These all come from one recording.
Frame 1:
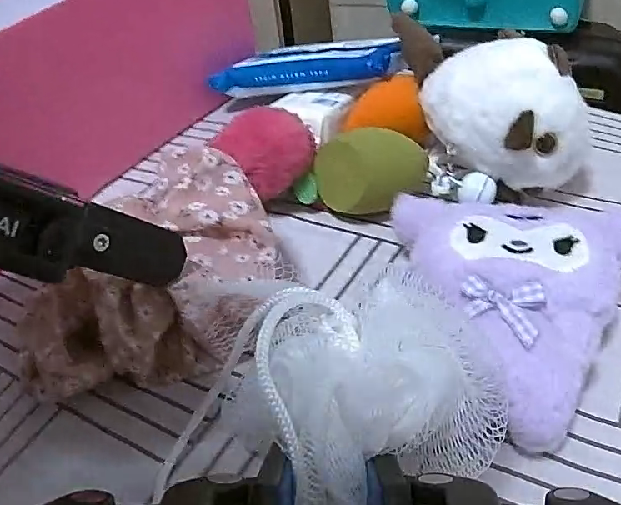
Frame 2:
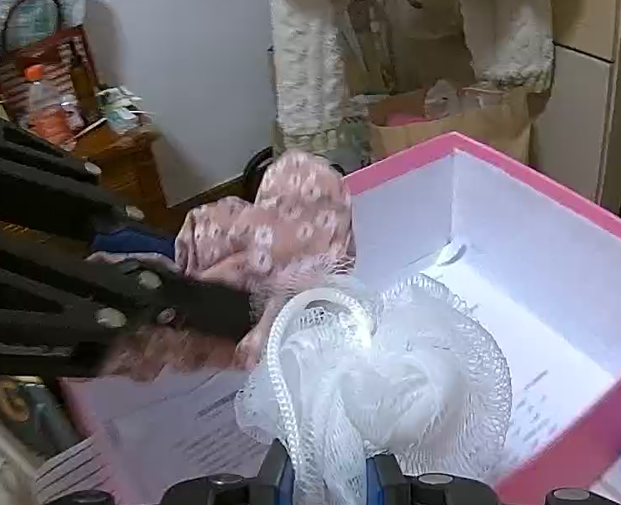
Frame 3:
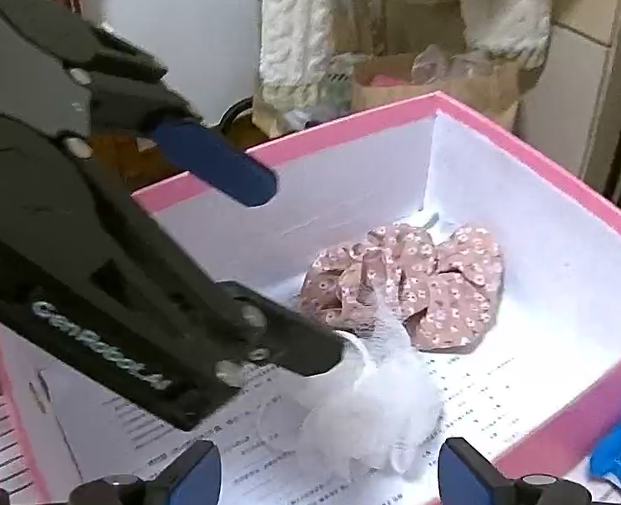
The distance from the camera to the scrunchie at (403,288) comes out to 34 centimetres.
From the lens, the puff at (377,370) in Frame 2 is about 15 centimetres away.
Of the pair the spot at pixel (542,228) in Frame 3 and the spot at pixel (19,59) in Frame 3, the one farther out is the spot at pixel (542,228) in Frame 3.
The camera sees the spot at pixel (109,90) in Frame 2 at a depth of 124 centimetres.
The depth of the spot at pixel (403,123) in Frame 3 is 37 centimetres.
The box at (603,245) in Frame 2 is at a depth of 32 centimetres.
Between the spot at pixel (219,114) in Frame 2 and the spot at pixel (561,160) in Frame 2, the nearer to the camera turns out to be the spot at pixel (561,160) in Frame 2.
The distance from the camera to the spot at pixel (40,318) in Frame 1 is 19 centimetres.
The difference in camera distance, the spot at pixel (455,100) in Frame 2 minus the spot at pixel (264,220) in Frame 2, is 95 centimetres.
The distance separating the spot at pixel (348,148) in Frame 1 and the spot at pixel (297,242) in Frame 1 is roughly 5 centimetres.
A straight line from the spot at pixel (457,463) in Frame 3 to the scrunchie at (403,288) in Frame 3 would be 22 centimetres long.
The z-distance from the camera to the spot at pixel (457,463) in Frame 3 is 13 centimetres.
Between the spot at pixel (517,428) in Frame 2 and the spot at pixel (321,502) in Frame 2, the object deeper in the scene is the spot at pixel (517,428) in Frame 2.
